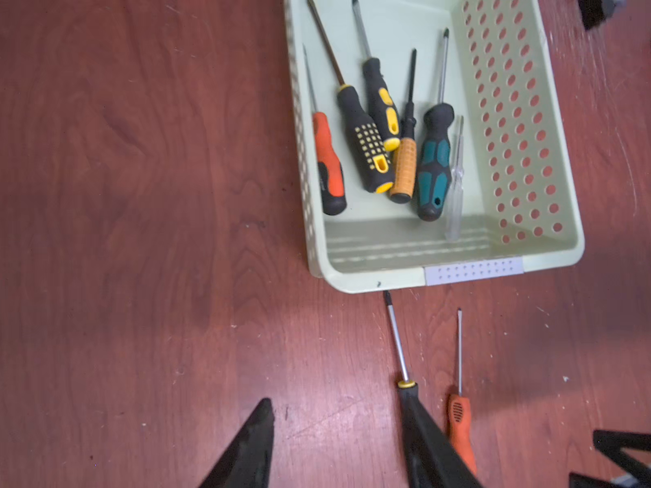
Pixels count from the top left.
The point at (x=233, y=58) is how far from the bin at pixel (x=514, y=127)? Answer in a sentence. The bin at pixel (x=514, y=127) and the point at (x=233, y=58) are 265mm apart.
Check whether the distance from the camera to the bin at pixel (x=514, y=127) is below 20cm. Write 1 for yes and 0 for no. 0
